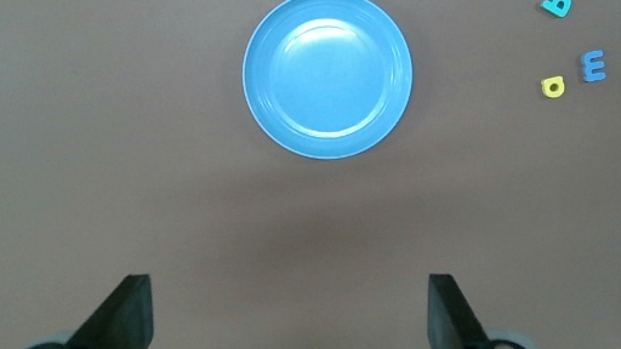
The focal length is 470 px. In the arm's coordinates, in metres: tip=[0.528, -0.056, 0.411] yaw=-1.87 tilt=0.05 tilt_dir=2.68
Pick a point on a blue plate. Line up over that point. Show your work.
Blue plate: at (329, 74)
Going straight down, the gripper lands at: (314, 111)
Offset right in the image ≈ 0.018 m
Offset up in the image ≈ 0.044 m
Image right, in the arm's axes = (cos(yaw), sin(yaw)) = (cos(-1.87), sin(-1.87)) = (-0.295, -0.956)
Image up, in the arm's axes = (-sin(yaw), cos(yaw)) = (0.956, -0.295)
Move = offset right × image right + offset up × image up = 0.018 × (-0.295, -0.956) + 0.044 × (0.956, -0.295) = (0.037, -0.030) m
Goal = tip + move = (0.528, -0.056) + (0.037, -0.030) = (0.565, -0.086) m
Distance to move = √(0.037² + (-0.030)²) = 0.048 m
Already lined up (within 0.02 m)? 0.048 ≥ 0.02, so no
